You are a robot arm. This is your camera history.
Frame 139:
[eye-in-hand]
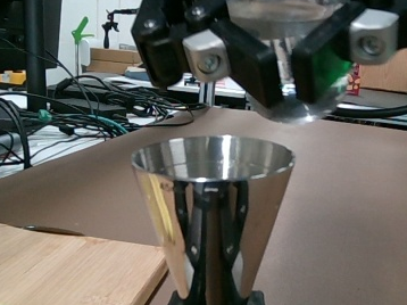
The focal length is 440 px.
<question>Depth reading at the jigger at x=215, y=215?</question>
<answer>10.3 centimetres</answer>
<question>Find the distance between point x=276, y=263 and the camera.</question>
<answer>41.3 centimetres</answer>
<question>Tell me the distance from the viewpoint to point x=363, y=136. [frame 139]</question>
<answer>113.3 centimetres</answer>
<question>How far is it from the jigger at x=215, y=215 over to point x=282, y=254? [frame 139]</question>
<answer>34.8 centimetres</answer>
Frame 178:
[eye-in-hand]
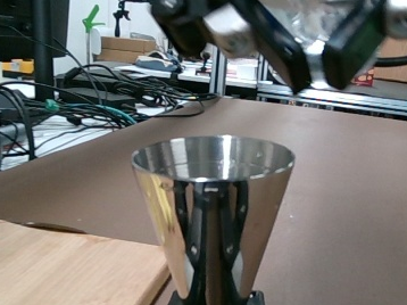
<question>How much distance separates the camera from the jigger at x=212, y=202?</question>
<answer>10.7 centimetres</answer>
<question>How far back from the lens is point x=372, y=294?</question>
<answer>35.1 centimetres</answer>
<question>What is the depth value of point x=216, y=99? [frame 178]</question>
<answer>134.5 centimetres</answer>
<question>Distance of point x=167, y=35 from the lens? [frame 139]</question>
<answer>20.6 centimetres</answer>
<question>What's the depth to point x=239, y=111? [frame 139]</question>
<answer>137.9 centimetres</answer>
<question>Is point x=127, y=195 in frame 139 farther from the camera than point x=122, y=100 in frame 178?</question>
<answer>nope</answer>
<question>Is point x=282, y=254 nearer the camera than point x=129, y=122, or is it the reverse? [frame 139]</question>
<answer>point x=282, y=254</answer>
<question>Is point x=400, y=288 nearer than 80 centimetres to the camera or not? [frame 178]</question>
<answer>yep</answer>
